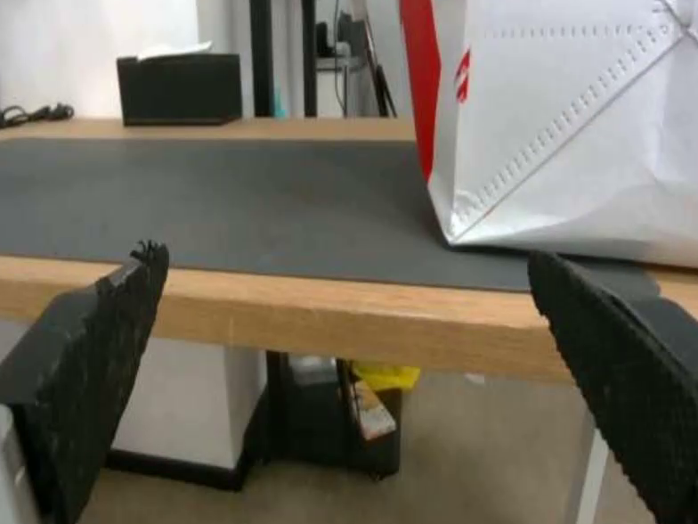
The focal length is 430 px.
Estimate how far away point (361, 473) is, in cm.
118.4
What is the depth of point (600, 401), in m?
0.095
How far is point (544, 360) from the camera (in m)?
0.193
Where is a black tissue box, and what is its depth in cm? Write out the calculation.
Position in the image: (187, 88)
Endpoints: (120, 93), (241, 87)
Span in pixels = sqrt((241 - 120)^2 + (93 - 87)^2) = 121 px
True span ≈ 22.3 cm
Depth = focal length * true span / span in pixels = 430 * 22.3 / 121 = 79.2 cm
